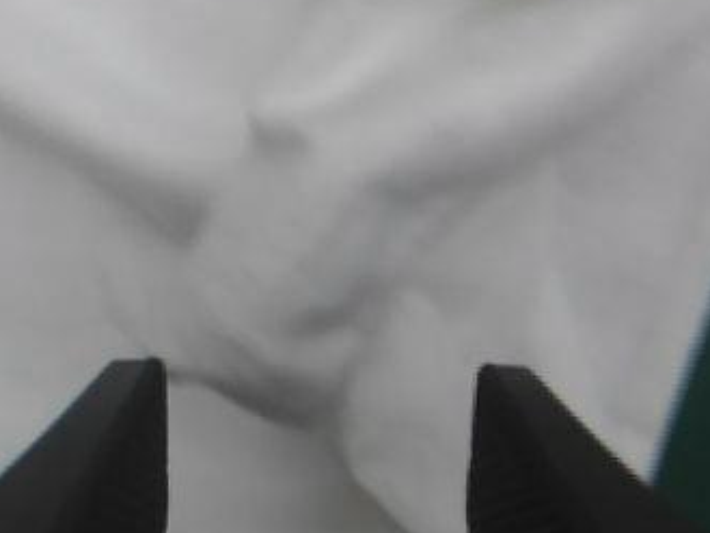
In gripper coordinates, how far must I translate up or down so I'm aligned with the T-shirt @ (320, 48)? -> 3 cm up.
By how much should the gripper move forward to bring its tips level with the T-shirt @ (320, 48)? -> 7 cm.
